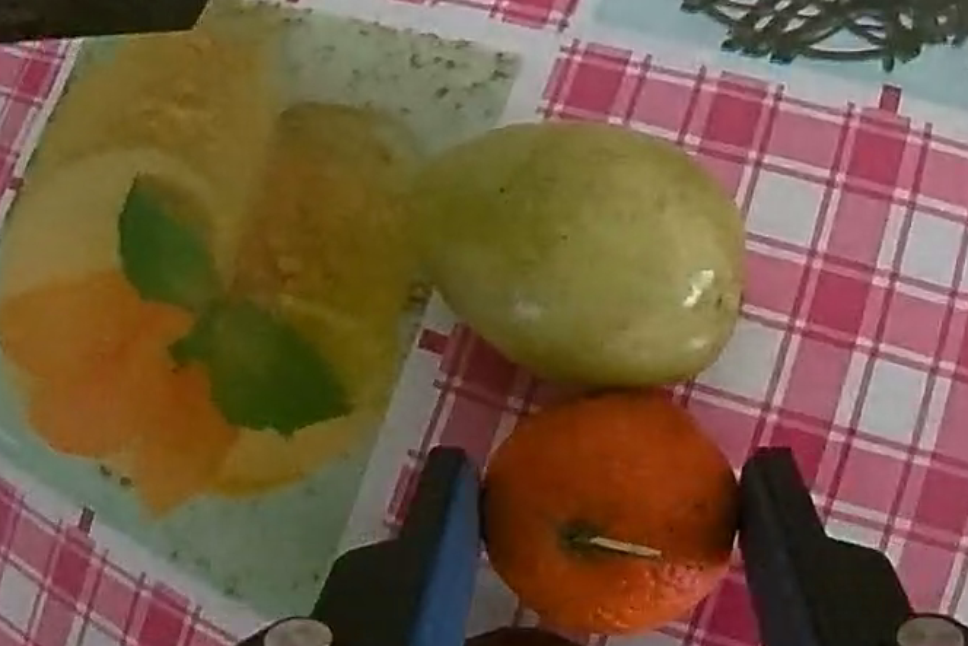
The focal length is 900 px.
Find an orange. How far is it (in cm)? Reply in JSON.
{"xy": [608, 502], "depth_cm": 11.4}
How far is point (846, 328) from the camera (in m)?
0.14
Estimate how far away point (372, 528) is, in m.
0.15
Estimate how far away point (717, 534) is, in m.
0.12
